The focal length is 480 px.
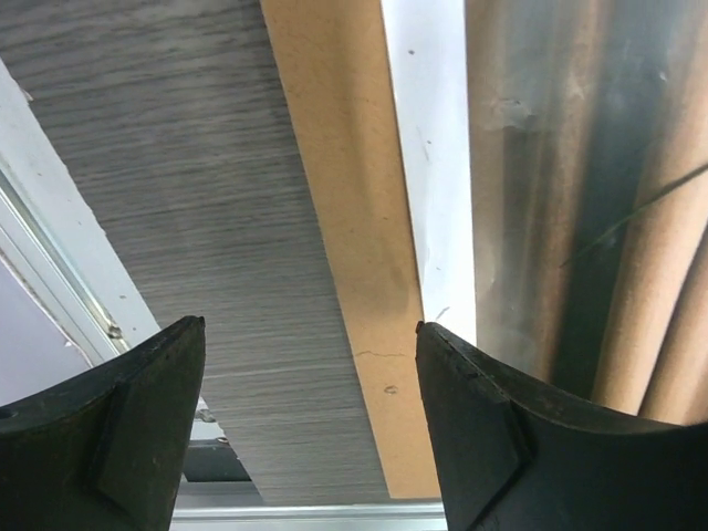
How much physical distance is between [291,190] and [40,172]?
0.285ft

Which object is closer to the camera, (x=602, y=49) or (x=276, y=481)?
(x=602, y=49)

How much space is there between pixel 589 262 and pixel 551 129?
0.049 m

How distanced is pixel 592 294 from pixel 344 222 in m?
0.085

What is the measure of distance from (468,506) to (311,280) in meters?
0.083

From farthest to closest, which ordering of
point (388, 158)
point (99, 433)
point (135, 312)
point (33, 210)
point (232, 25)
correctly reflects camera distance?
point (135, 312) → point (33, 210) → point (388, 158) → point (232, 25) → point (99, 433)

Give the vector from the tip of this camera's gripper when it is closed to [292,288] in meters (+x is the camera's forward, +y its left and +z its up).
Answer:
(0.012, 0.007, 0.011)

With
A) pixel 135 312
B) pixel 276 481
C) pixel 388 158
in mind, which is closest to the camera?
pixel 388 158

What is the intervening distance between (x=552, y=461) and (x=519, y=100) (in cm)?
8.5

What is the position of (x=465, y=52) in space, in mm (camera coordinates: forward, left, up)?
(109, -25, 48)

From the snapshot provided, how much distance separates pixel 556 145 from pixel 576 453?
88 millimetres

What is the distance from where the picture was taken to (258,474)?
0.255 m

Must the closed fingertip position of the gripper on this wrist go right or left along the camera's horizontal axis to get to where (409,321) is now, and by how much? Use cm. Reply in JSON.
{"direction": "right", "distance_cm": 3.3}

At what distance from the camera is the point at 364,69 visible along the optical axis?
111 millimetres

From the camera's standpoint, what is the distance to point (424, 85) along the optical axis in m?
0.114

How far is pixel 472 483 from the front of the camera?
96mm

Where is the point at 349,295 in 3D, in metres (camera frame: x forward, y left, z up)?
(0.161, 0.002, -0.010)

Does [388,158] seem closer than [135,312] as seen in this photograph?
Yes

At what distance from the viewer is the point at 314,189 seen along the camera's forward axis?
133 mm

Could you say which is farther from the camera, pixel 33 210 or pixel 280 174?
pixel 33 210

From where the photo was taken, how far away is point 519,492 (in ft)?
0.247

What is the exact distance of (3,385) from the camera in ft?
0.686

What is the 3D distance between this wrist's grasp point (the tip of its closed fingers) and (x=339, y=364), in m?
0.046

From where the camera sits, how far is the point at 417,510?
0.284 meters

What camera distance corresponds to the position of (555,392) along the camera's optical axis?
9.0 centimetres

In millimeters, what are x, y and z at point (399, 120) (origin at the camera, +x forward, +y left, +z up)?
(120, -11, 36)

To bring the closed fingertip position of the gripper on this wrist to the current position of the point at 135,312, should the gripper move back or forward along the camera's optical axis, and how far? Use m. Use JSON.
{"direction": "forward", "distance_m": 0.046}
